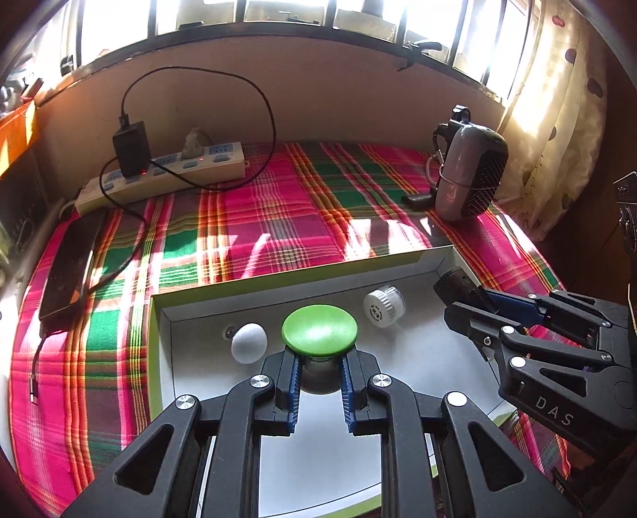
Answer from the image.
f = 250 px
Input: Give me the width of the green cap, please.
Output: Around 0.032 m.
Input: Is it the power strip or the green cap that's farther from the camera?
Output: The power strip.
Input: From the green cap at <315, 331>, how far is the small white ball at <249, 348>?
Output: Around 0.055 m.
Input: Find the distance between the small white ball at <249, 348> and the camera.
Output: Around 0.134 m.
